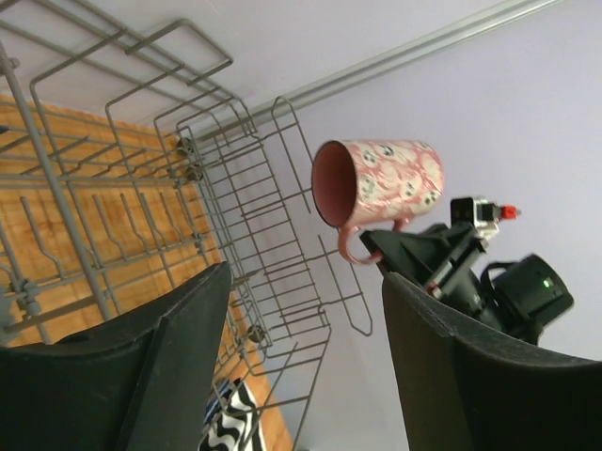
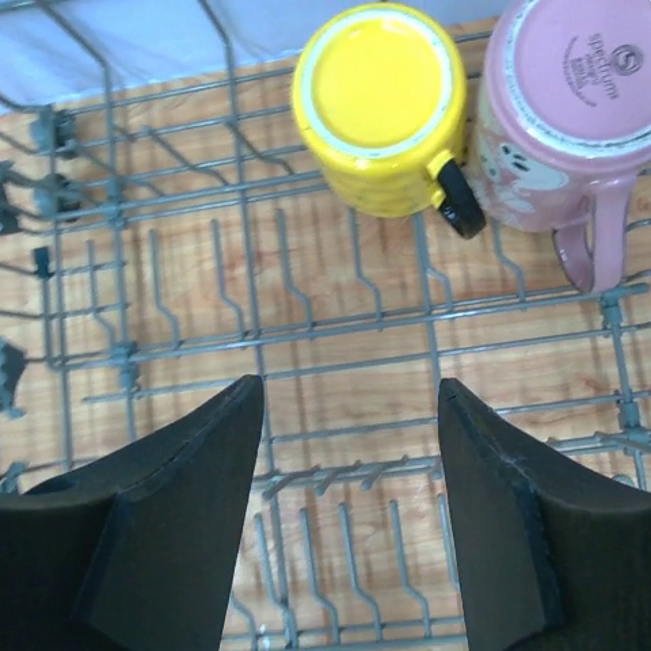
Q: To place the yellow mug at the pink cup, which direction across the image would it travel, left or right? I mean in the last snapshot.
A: Right
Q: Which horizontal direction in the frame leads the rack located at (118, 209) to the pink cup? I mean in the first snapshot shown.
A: Right
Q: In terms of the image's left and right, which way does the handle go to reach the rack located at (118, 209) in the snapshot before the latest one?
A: Left
